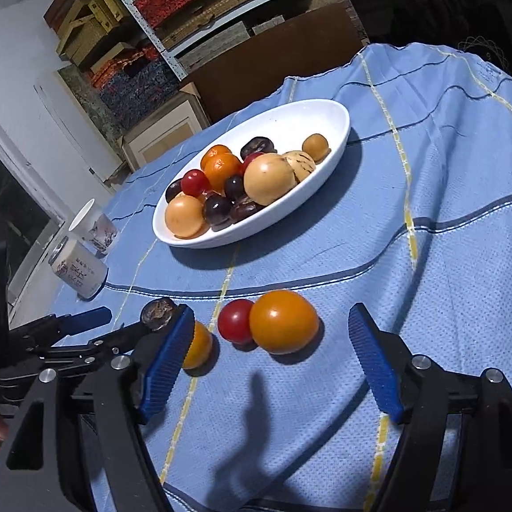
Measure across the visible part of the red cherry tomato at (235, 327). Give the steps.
Physical size: about 2.9 cm
Edge pixels: (235, 344), (236, 299)
Apparent size = sqrt((236 - 235)^2 + (344 - 299)^2) = 45 px
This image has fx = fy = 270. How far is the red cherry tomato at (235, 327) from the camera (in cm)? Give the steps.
Depth = focal length * physical size / apparent size = 270 * 2.9 / 45 = 17.4 cm
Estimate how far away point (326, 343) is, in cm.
14.9
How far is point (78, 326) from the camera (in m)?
0.209
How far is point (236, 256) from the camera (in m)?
0.244
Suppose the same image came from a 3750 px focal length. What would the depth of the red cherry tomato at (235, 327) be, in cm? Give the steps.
Depth = focal length * physical size / apparent size = 3750 * 2.9 / 45 = 241.7 cm
